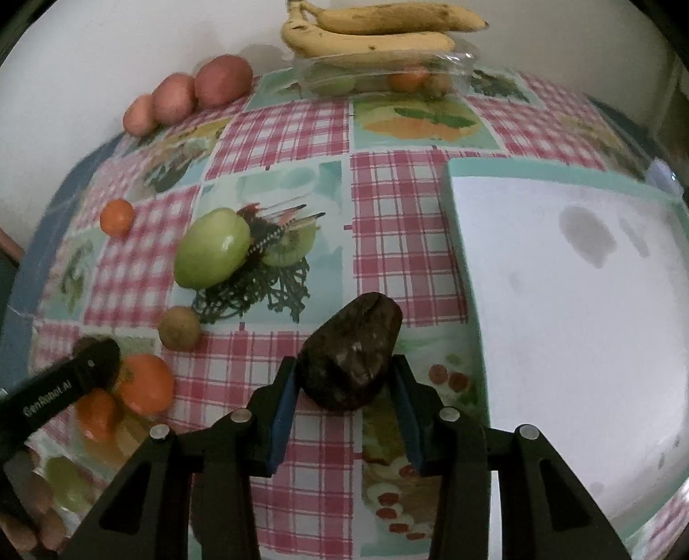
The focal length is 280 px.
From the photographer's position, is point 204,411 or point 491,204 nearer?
point 204,411

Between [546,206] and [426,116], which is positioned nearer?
[546,206]

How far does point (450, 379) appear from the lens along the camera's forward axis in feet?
0.39

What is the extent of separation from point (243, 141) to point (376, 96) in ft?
0.45

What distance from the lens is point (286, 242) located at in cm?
16.4

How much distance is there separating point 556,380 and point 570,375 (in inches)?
0.43

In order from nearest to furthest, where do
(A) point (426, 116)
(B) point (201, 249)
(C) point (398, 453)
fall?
(C) point (398, 453) → (B) point (201, 249) → (A) point (426, 116)

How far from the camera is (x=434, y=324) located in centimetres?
13.0

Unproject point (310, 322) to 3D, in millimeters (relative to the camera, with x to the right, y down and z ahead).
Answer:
(-17, 22, 140)

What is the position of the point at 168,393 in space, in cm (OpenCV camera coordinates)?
(-9.6, 6.0, 11.8)

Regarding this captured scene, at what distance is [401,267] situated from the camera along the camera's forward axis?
147 mm

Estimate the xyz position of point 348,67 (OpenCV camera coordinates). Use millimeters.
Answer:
(4, -189, 192)

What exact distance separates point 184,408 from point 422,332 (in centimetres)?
13.8

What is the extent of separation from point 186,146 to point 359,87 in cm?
19.2

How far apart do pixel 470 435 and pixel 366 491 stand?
0.07 m

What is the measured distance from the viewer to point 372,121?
20.4 centimetres

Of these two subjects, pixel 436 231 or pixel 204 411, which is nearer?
pixel 204 411

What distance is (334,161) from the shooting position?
7.26 inches

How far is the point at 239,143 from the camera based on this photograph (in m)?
0.22

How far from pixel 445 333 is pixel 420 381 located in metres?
0.03

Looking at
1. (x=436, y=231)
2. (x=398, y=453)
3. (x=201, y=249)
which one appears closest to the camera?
(x=398, y=453)

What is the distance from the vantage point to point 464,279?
11.5 centimetres

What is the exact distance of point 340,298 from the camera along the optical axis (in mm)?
144
